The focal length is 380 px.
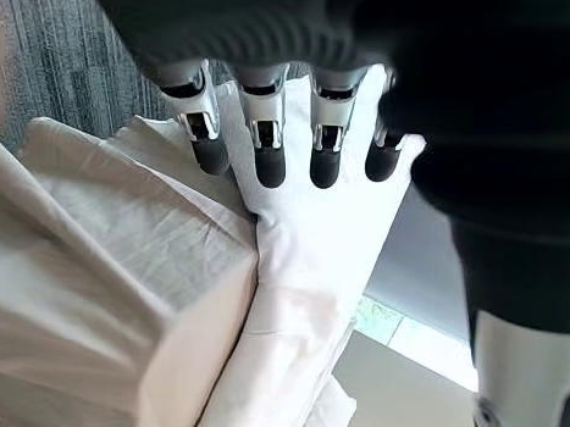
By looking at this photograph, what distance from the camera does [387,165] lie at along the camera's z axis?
153mm

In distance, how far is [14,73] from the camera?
0.65m

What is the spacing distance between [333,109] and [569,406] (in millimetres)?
108

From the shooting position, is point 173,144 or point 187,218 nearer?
point 187,218

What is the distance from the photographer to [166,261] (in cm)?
35.7

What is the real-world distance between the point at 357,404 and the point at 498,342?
4.155 ft

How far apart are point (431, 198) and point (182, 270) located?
31.3 cm

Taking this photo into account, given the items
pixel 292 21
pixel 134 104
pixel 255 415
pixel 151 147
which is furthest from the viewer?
pixel 134 104

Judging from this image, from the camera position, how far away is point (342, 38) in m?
0.07

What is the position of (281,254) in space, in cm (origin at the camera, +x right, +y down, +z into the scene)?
(-0.3, 4.1, 37.7)

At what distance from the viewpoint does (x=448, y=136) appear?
0.198 ft

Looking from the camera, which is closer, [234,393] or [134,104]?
[234,393]

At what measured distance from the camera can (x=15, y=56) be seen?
0.65 meters

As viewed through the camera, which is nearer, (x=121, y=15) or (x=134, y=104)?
(x=121, y=15)

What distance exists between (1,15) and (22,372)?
1.793 ft

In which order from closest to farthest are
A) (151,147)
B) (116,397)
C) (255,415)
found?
1. (116,397)
2. (255,415)
3. (151,147)

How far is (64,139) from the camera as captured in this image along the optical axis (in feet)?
1.45

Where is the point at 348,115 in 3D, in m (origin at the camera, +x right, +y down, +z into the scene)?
(0.023, -0.035, 0.141)

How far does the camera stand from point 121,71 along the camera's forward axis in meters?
0.82

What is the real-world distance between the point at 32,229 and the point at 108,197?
8.0 cm

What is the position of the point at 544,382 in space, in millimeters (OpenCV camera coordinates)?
(48, 31, 63)

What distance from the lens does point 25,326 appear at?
11.45 inches

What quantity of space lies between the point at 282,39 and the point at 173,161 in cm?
44.0
